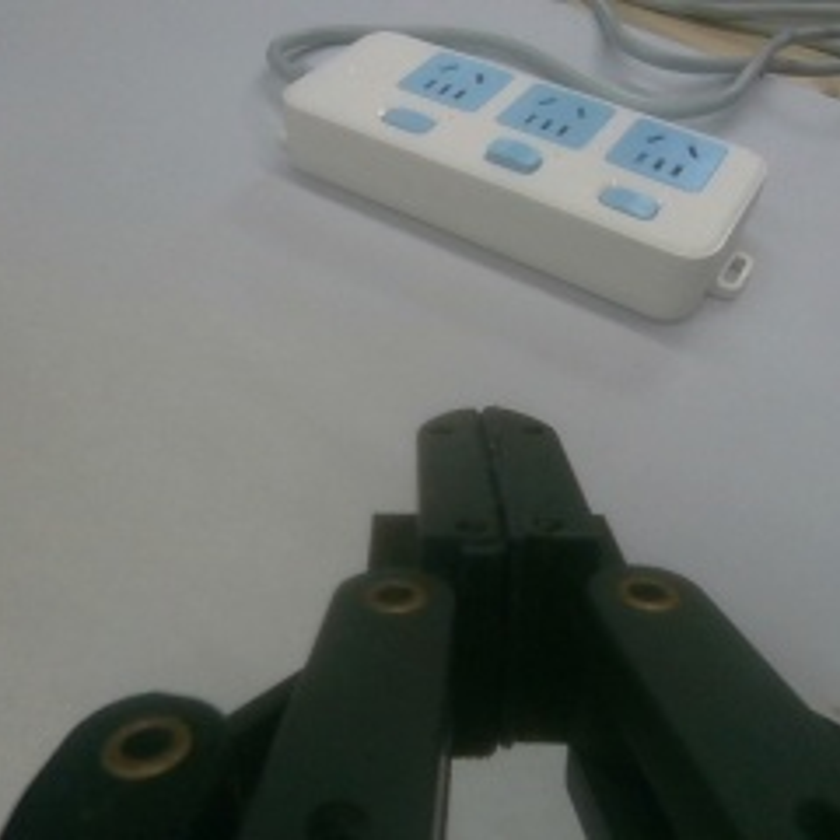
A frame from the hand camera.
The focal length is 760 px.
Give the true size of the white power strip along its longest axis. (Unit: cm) 16.4 centimetres
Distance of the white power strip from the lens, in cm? 24.5 centimetres
